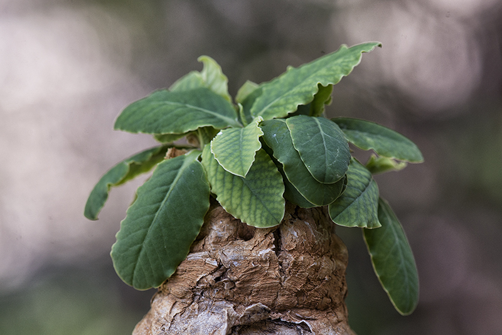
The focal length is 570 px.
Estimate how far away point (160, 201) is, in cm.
24.6
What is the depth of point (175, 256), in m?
0.244
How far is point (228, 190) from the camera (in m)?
0.238
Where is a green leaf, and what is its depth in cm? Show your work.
Location: (161, 223)
Edges: (130, 284), (199, 151)
Apparent size = √((199 - 130)² + (284 - 151)²) = 150 px
True size ≈ 6.5 cm
Depth = focal length · true size / apparent size = 570 · 6.5 / 150 = 24.7 cm
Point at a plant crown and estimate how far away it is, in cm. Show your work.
Location: (255, 167)
Edges: (100, 180), (421, 160)
Apparent size = √((421 - 100)² + (180 - 160)²) = 322 px
True size ≈ 14.1 cm
Depth = focal length · true size / apparent size = 570 · 14.1 / 322 = 25.0 cm
